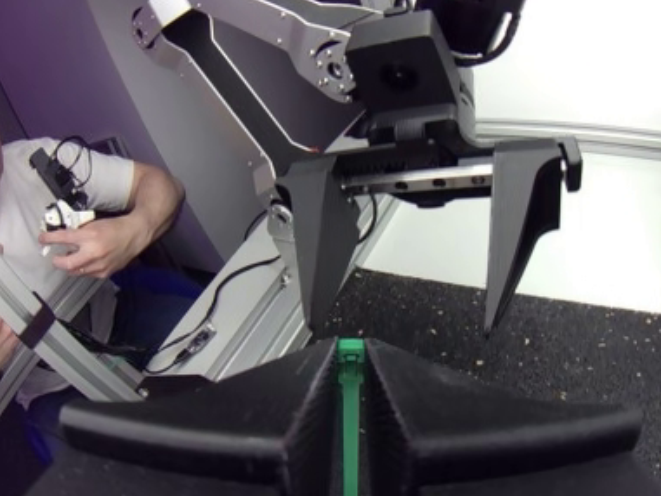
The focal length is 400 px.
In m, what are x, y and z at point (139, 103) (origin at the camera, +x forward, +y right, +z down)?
(1.204, -0.676, -0.502)

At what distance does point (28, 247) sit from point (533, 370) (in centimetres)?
74.3

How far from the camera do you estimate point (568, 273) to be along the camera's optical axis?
1.325 feet

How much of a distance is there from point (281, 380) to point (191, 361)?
480mm

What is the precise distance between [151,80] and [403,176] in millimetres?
1350

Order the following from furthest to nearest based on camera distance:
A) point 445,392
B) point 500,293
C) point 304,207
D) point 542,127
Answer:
point 542,127 → point 304,207 → point 500,293 → point 445,392

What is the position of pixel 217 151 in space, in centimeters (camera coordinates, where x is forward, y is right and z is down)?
(154.1, -46.5, -39.2)

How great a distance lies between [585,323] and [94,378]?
45.4 centimetres

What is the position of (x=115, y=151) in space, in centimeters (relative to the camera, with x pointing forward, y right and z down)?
(139.2, -87.3, -38.3)

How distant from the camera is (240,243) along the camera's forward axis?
174.2 cm

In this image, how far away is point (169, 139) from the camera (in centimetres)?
134.2

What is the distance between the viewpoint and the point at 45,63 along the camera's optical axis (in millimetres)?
1191

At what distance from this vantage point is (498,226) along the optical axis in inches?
5.70

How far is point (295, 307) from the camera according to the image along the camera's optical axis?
0.465 m

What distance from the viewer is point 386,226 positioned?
0.575m

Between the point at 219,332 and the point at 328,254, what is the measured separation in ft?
1.252

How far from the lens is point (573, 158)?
0.153 m

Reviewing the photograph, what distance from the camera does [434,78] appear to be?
0.546 feet

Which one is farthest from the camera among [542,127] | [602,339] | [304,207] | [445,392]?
[542,127]

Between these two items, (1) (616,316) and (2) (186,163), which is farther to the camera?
(2) (186,163)

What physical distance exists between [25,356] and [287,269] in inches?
19.81

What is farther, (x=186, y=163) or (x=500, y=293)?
(x=186, y=163)
